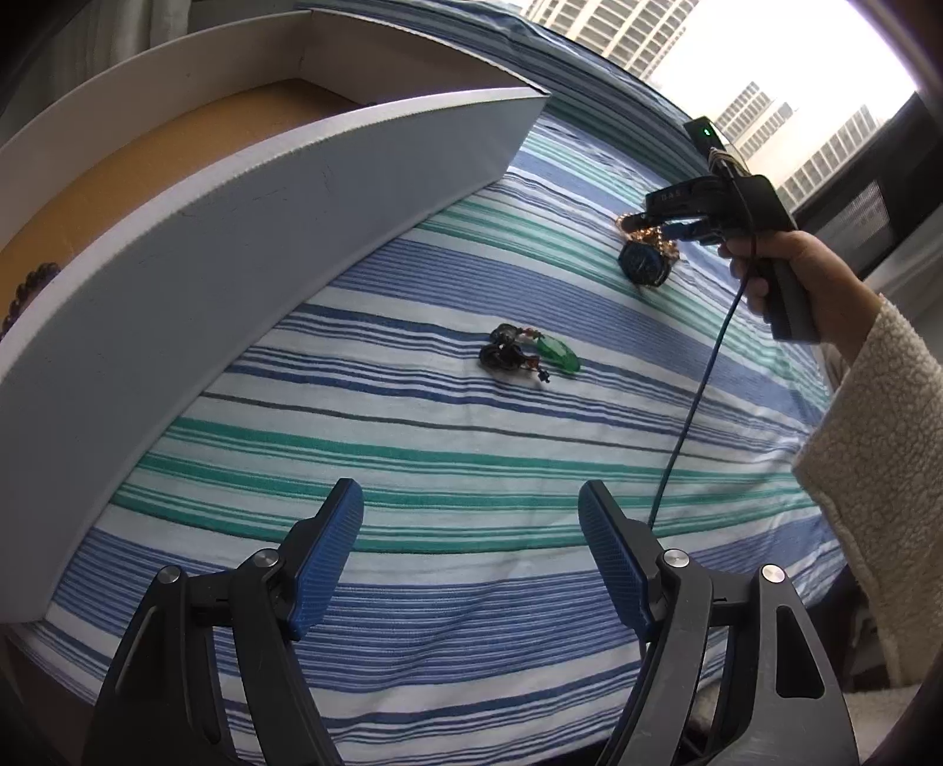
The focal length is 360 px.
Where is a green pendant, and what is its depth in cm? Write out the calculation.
Location: (554, 349)
Endpoints: (536, 338), (580, 367)
Size in pixels = √((580 − 536)² + (367 − 338)²) = 53 px
Real size ≈ 3.4 cm
Distance = focal length × real size / size in pixels = 360 × 3.4 / 53 = 23.1 cm
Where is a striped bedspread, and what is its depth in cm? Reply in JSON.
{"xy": [470, 639], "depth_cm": 14.1}
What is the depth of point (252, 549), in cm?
12.5
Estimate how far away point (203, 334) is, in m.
0.119
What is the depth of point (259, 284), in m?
0.134
